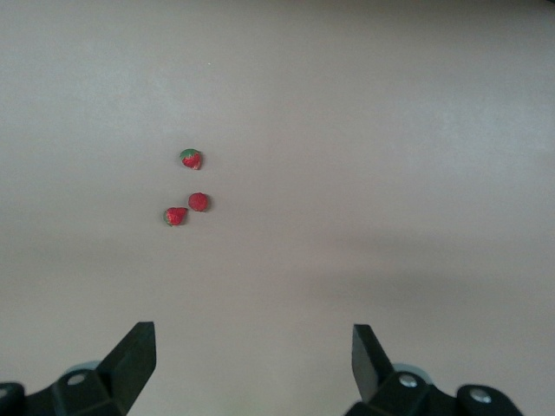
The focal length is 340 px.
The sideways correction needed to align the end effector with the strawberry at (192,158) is five inches to the left.
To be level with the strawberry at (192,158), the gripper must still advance sixteen inches.
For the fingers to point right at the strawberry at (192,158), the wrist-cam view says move up.
